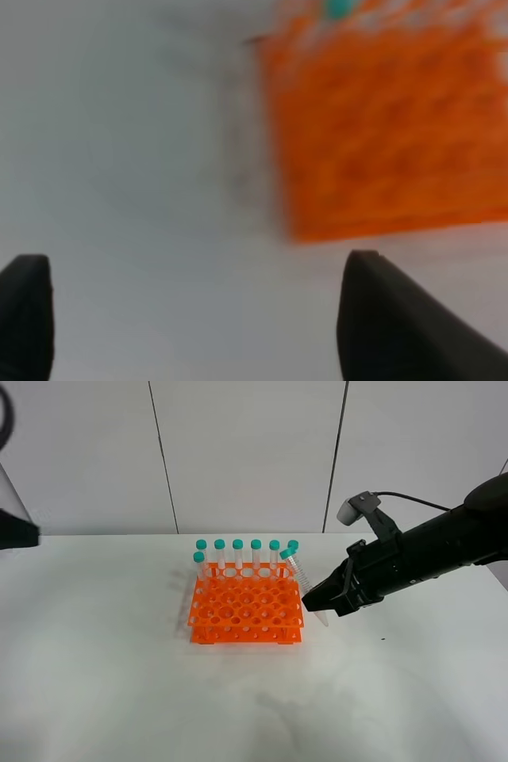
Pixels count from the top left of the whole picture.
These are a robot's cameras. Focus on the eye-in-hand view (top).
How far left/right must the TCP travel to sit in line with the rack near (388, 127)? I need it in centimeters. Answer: 15.1 cm to the right.
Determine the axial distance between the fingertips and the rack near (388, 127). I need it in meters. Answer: Around 0.340 m forward.
